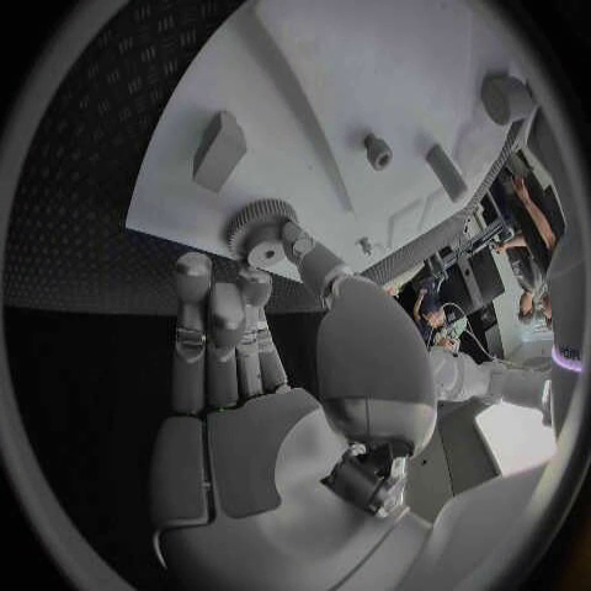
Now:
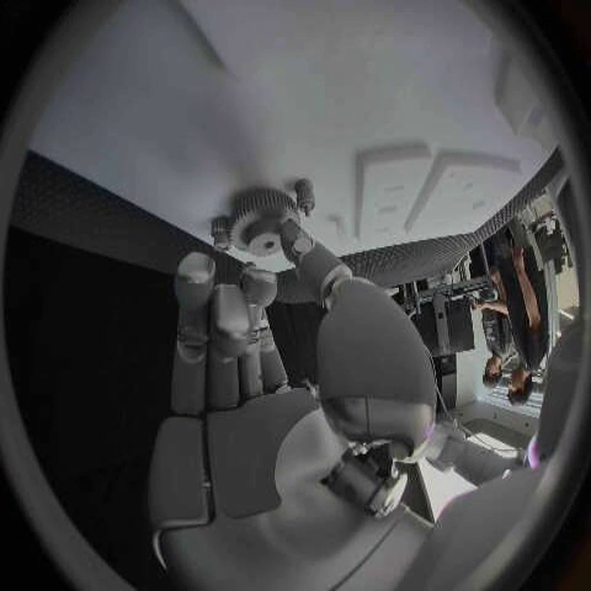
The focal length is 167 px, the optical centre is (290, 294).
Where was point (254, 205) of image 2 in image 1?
moved
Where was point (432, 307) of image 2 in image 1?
[458, 267]
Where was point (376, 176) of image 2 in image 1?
[398, 222]
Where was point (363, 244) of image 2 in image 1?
[392, 249]
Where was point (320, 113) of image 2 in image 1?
[376, 213]
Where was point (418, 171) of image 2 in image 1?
[418, 209]
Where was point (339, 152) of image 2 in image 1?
[381, 220]
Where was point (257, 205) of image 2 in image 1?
moved
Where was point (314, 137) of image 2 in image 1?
[372, 220]
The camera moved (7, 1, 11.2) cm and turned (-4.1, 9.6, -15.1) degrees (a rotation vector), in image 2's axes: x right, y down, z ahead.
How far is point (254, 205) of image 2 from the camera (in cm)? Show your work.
Match in image 1: it moved, so can't triangulate
Estimated depth ~ 10.8 cm
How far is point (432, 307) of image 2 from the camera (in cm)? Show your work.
Match in image 1: (458, 267)
Lens distortion: too large to triangulate
Estimated depth ~ 99.9 cm
